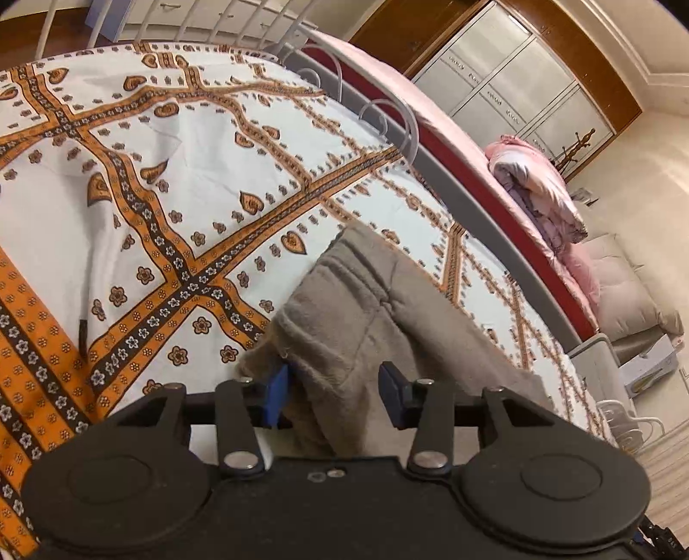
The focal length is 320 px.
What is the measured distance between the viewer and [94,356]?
11.5 centimetres

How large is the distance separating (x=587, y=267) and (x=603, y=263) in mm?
441

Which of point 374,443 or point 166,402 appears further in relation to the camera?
point 374,443

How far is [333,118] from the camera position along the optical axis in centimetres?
51.2

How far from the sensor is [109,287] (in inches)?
5.69

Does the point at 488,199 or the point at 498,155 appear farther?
the point at 498,155

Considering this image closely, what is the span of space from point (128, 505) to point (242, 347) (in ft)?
0.480

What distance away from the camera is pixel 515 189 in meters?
1.174

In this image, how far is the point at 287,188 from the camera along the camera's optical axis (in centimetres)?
30.4

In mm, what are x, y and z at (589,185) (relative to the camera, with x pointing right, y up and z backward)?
(2693, 1146, -2495)

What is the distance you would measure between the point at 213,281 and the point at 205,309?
2.2cm

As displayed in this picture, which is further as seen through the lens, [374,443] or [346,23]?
[346,23]

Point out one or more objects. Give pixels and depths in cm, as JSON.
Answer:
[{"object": "grey pants", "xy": [370, 319], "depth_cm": 18.9}]

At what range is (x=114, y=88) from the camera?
212 mm

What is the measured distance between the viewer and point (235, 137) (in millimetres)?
292

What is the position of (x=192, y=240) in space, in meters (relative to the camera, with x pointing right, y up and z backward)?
(-0.098, 0.036, -0.200)

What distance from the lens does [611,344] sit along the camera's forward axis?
111.9cm

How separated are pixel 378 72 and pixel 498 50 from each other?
9.114 feet
